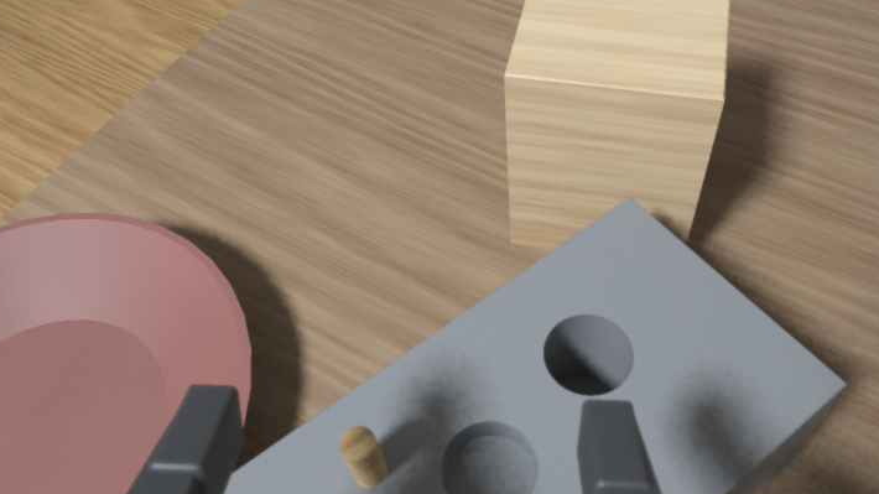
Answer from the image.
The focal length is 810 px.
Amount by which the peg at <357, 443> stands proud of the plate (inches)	0.7in
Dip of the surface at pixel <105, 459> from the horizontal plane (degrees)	0 degrees
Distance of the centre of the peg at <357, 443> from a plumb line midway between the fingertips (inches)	0.9in
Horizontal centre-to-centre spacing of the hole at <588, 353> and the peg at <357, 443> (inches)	2.6in
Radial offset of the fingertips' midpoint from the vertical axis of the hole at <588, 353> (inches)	2.3in
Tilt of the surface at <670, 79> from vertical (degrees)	90 degrees
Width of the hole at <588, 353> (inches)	1.0in
